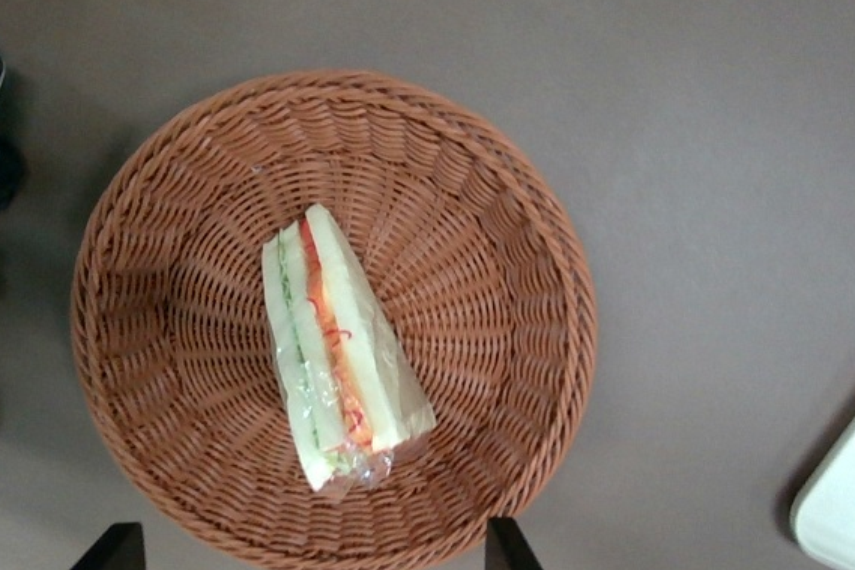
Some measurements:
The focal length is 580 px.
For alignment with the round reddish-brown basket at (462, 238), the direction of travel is right.
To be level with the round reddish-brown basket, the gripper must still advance 19.6 centimetres.
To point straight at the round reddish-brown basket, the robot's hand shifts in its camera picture up.
